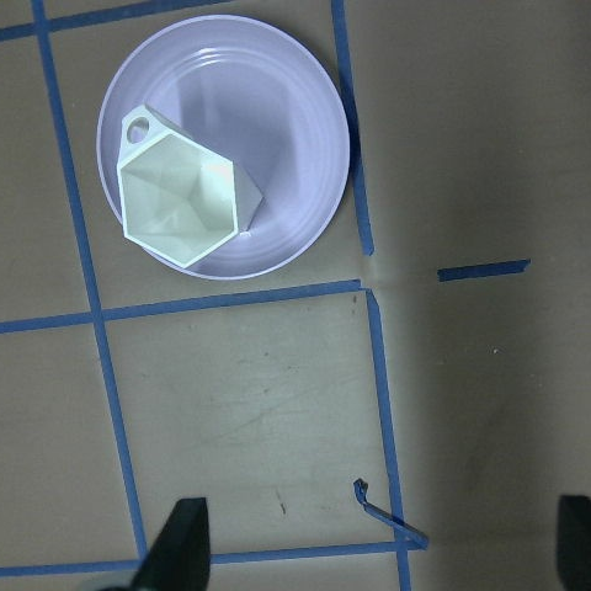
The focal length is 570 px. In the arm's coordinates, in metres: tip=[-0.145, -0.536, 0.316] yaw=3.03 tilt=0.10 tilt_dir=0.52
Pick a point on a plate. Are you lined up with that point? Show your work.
Plate: pixel (301, 148)
Spot straight below the gripper: (387, 303)
Offset right in the image ≈ -0.068 m
Offset up in the image ≈ 0.126 m
Image right, in the arm's axes = (cos(yaw), sin(yaw)) = (cos(3.03), sin(3.03)) = (-0.994, 0.111)
Image up, in the arm's axes = (-sin(yaw), cos(yaw)) = (-0.111, -0.994)
Move = offset right * image right + offset up * image up = -0.068 * (-0.994, 0.111) + 0.126 * (-0.111, -0.994) = (0.054, -0.133) m
Target = tip + move = (-0.145, -0.536) + (0.054, -0.133) = (-0.091, -0.669) m
Distance to move = sqrt(0.054^2 + (-0.133)^2) = 0.144 m
Lined up (within 0.02 m)? 0.144 >= 0.02, so no
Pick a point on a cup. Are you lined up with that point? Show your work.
Cup: pixel (180, 205)
Spot straight below the gripper: (387, 303)
Offset right in the image ≈ -0.162 m
Offset up in the image ≈ 0.083 m
Image right, in the arm's axes = (cos(yaw), sin(yaw)) = (cos(3.03), sin(3.03)) = (-0.994, 0.111)
Image up, in the arm's axes = (-sin(yaw), cos(yaw)) = (-0.111, -0.994)
Move = offset right * image right + offset up * image up = -0.162 * (-0.994, 0.111) + 0.083 * (-0.111, -0.994) = (0.152, -0.100) m
Target = tip + move = (-0.145, -0.536) + (0.152, -0.100) = (0.007, -0.636) m
Distance to move = sqrt(0.152^2 + (-0.100)^2) = 0.182 m
Lined up (within 0.02 m)? 0.182 >= 0.02, so no
